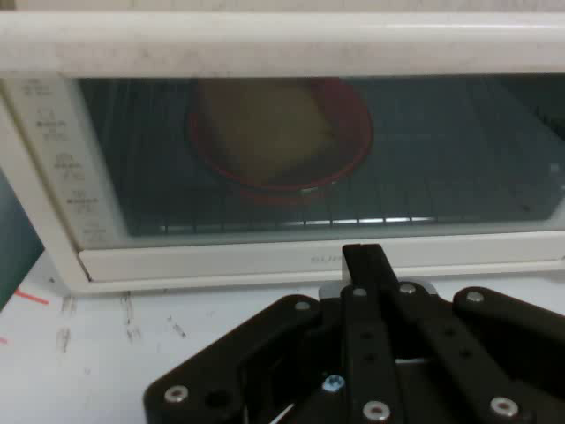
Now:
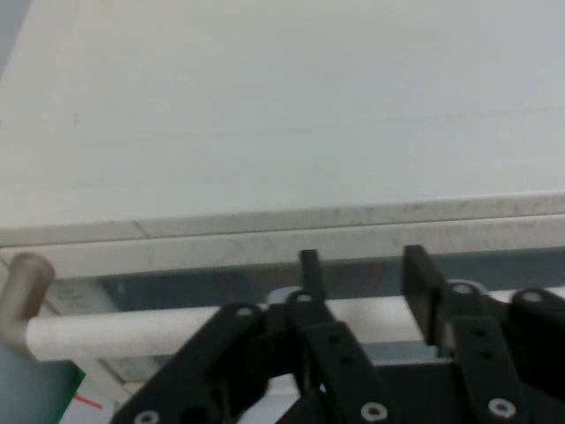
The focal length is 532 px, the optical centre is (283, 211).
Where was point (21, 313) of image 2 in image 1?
out of view
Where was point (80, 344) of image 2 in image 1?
[52, 42]
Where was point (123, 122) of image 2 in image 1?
out of view
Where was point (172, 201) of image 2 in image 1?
out of view
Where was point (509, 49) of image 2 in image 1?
out of view
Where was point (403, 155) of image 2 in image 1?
out of view
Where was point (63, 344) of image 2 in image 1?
[30, 43]
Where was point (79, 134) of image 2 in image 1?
out of view
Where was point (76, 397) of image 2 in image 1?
[17, 293]
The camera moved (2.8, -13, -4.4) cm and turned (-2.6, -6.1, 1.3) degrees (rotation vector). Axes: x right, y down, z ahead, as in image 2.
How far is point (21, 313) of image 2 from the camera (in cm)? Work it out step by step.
Same point in image 1: out of view, so can't triangulate
Estimated depth ≈ 25.5 cm
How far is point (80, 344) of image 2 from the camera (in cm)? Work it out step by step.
Same point in image 1: (52, 42)
Lens distortion: small
Corrected for the turn = (52, 42) rotated by (2.6, 6.1, -1.3) degrees = (110, 27)
Disparity in y = 27 − 344 = -317 px
Pixels from centre = 27 − 211 = -184 px
Depth = (focal length × move down − pixels from centre × move ahead) ÷ disparity = (532 × (-13) − (-184) × (-4.4)) ÷ (-317) = (-6916 − 809.6) ÷ (-317) = -7725.6 ÷ (-317) = 24.4 cm
